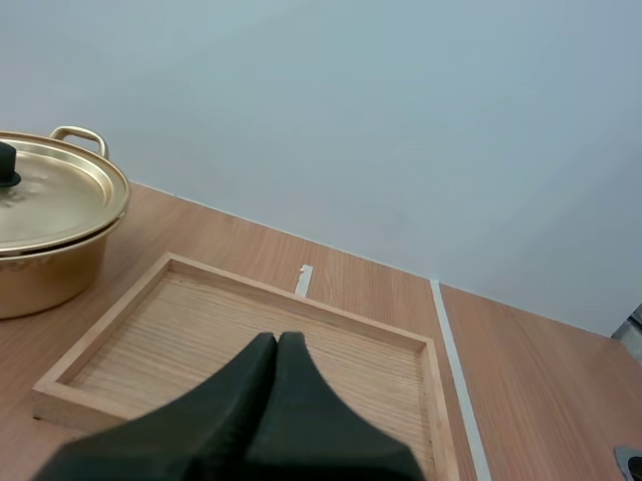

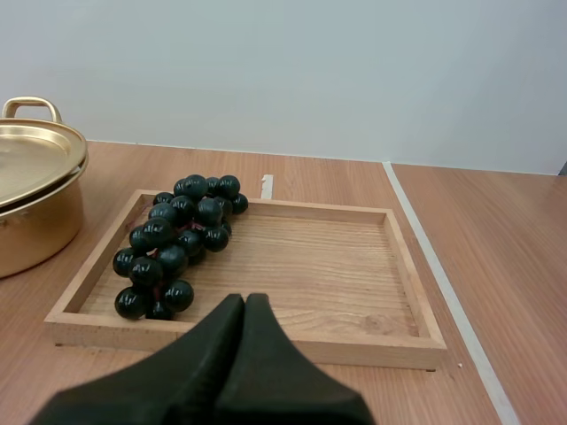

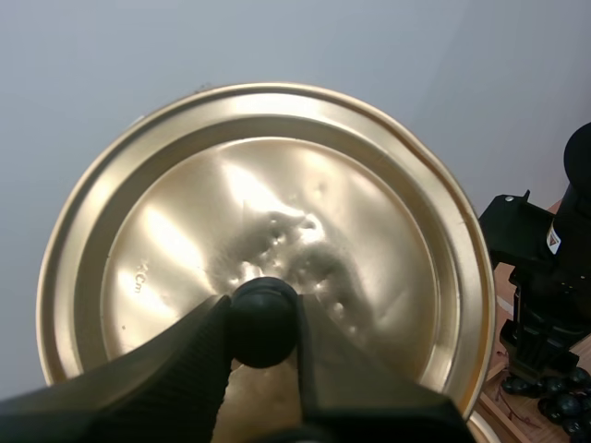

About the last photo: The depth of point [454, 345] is 14.2 centimeters.
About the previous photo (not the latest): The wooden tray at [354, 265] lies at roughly 30.5 centimeters from the camera.
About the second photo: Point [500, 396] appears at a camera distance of 22.5 centimeters.
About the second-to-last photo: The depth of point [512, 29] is 38.9 centimeters.
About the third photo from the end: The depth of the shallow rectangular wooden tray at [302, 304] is 35.5 centimeters.
